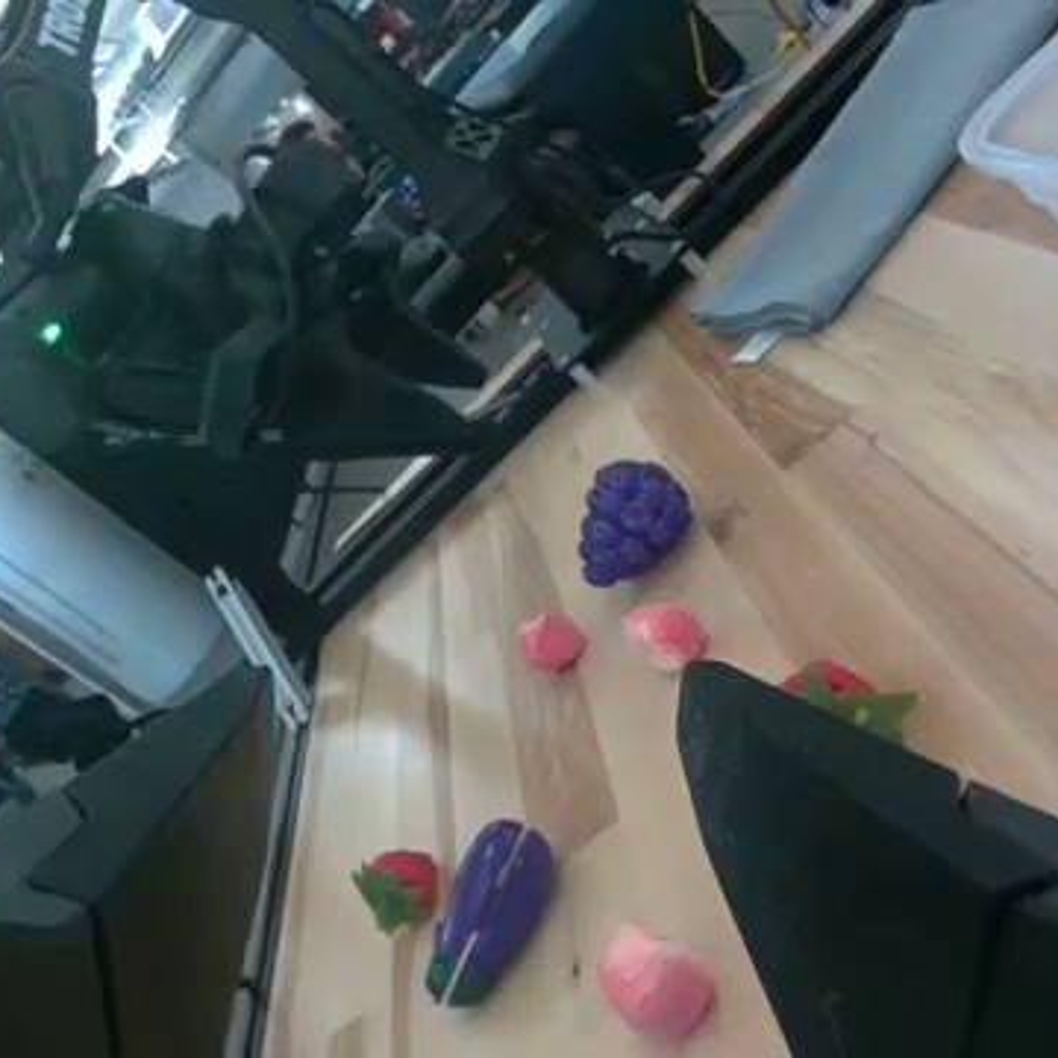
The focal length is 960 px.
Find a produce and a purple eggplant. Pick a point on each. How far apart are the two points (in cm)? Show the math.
Produce: pixel (636, 524), depth ~ 45.2 cm
Purple eggplant: pixel (498, 886), depth ~ 36.7 cm
Offset in the image plane ~ 15.8 cm
Depth offset = 45.2 - 36.7 = 8.5 cm
Straight-line distance = sqrt(offset in the image plane**2 + depth offset**2) = sqrt(15.8**2 + 8.5**2) = 17.9 cm
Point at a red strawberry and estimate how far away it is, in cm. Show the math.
Position in the image: (395, 880)
Edge pixels: (386, 854), (420, 922)
Size in pixels = sqrt((420 - 386)**2 + (922 - 854)**2) = 76 px
Real size ~ 3.3 cm
Depth = focal length * real size / size in pixels = 960 * 3.3 / 76 = 41.7 cm
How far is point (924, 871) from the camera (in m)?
0.064
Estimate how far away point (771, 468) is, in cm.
44.6
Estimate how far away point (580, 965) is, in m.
0.342
